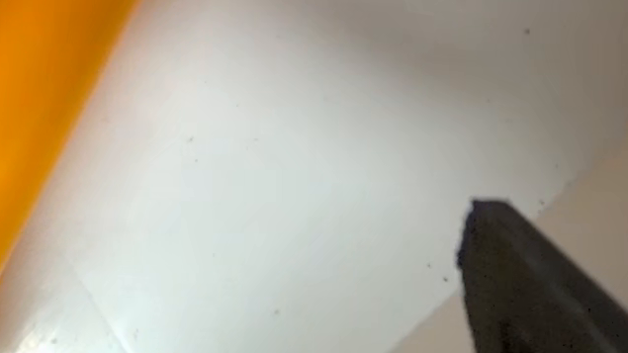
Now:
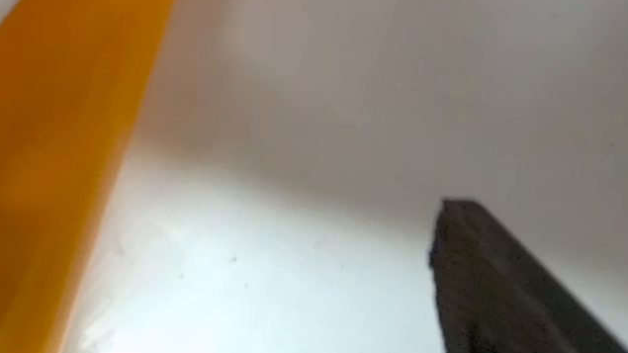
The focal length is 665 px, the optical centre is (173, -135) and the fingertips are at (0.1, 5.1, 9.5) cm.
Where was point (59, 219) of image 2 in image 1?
[68, 68]
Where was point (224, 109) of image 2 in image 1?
[204, 19]
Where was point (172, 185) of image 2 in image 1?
[152, 77]
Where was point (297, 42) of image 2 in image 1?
out of view
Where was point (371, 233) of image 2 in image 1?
[297, 138]
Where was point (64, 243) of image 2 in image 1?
[67, 94]
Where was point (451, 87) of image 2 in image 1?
[374, 38]
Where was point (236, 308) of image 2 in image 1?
[188, 175]
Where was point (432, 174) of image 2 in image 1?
[350, 101]
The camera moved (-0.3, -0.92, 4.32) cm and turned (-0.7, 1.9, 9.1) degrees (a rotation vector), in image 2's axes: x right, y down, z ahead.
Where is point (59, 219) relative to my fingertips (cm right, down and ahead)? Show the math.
Same point in image 1: (68, 68)
Lens distortion: small
With the camera's turn undone = (68, 68) rotated by (0.7, -1.9, -9.1) degrees = (79, 76)
Parallax in y = 76 - 219 = -143 px
Pixels from centre = 76 - (-135) = 211 px
Depth = (focal length * move down - pixels from centre * move ahead) / parallax = (665 * (-0.92) - 211 * 4.32) / (-143) = (-611.8 - 911.52) / (-143) = -1523.32 / (-143) = 10.7 cm
Right of the camera: about -1.8 cm
Down from the camera: about 5.3 cm
Offset = (right, down, depth) - fingertips = (-1.8, 5.3, 10.7) - (0.1, 5.1, 9.5) = (-1.9, 0.2, 1.2) cm
Between the fingers? maybe
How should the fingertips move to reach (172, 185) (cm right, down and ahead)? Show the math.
Same point in image 1: (152, 77)
Lens distortion: small
With the camera's turn undone = (152, 77) rotated by (0.7, -1.9, -9.1) degrees = (163, 71)
Parallax in y = 71 - 185 = -114 px
Pixels from centre = 71 - (-135) = 206 px
Depth = (focal length * move down - pixels from centre * move ahead) / parallax = (665 * (-0.92) - 206 * 4.32) / (-114) = (-611.8 - 889.92) / (-114) = -1501.72 / (-114) = 13.2 cm
Right of the camera: about 0.0 cm
Down from the camera: about 5.9 cm
Offset = (right, down, depth) - fingertips = (0.0, 5.9, 13.2) - (0.1, 5.1, 9.5) = (-0.1, 0.8, 3.7) cm
Between the fingers? no
